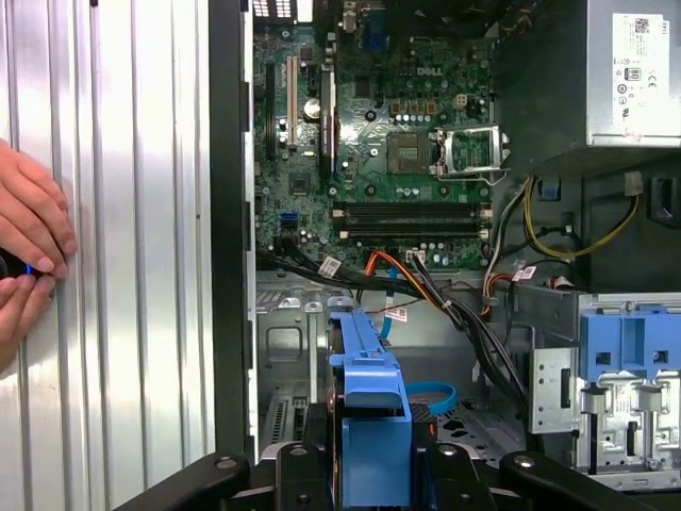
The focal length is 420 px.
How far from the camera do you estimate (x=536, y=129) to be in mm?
361

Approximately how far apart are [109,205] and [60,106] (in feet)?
0.36

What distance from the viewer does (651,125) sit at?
29.8 centimetres

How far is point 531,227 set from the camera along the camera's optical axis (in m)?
0.41

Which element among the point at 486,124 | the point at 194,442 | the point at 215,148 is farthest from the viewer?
the point at 194,442

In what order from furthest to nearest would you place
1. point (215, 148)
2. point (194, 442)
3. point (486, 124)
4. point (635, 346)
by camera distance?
1. point (194, 442)
2. point (486, 124)
3. point (635, 346)
4. point (215, 148)

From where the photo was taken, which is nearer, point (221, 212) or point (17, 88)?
point (221, 212)

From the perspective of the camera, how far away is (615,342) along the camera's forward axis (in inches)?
11.39

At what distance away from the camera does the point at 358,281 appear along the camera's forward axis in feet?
1.19

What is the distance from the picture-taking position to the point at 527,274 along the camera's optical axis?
363mm

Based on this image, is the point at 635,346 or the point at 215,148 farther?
the point at 635,346

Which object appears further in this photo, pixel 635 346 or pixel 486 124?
pixel 486 124

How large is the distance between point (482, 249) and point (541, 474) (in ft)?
1.14

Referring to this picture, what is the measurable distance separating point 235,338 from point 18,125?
349 millimetres

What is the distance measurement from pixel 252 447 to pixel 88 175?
0.32 metres

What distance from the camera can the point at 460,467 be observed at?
0.10 m

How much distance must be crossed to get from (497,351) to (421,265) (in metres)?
0.10

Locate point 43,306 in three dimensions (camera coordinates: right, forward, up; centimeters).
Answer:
(-29.6, 42.0, -4.6)

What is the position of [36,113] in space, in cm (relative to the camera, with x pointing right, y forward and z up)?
(-30.2, 41.8, 14.7)

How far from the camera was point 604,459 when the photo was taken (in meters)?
0.30

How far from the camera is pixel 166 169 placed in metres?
0.43

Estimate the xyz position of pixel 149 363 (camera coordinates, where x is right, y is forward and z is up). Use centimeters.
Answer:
(-19.4, 43.3, -10.6)

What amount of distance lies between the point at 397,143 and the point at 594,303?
0.761 feet
